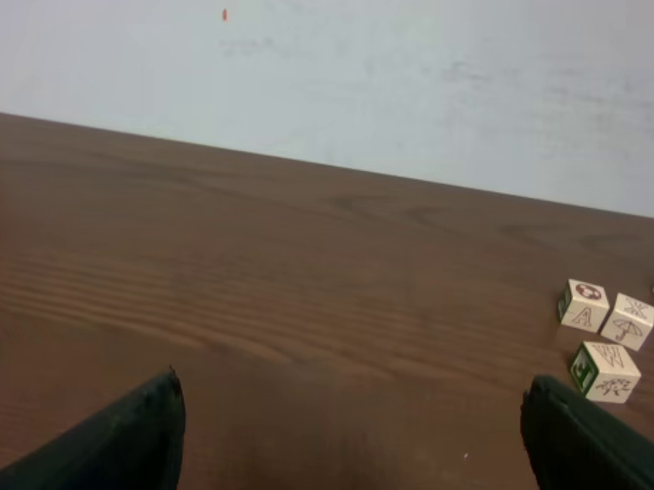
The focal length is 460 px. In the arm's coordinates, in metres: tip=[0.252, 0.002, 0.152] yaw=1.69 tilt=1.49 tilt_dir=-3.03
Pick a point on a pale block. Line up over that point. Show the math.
Pale block: pixel (631, 318)
Going straight down, the gripper lands: below the picture
Error right in the picture ≈ 0.243 m
Error up in the picture ≈ 0.218 m
Picture right, in the arm's axes = (cos(yaw), sin(yaw)) = (cos(1.69), sin(1.69)) = (-0.119, 0.993)
Picture up, in the arm's axes = (-sin(yaw), cos(yaw)) = (-0.993, -0.119)
Move = error right × picture right + error up × picture up = 0.243 × (-0.119, 0.993) + 0.218 × (-0.993, -0.119) = (-0.245, 0.215) m
Target = tip + move = (0.252, 0.002) + (-0.245, 0.215) = (0.007, 0.217) m
Distance to move = √((-0.245)² + 0.215²) = 0.326 m
Lined up before the move (within 0.02 m)? 0.326 ≥ 0.02, so no
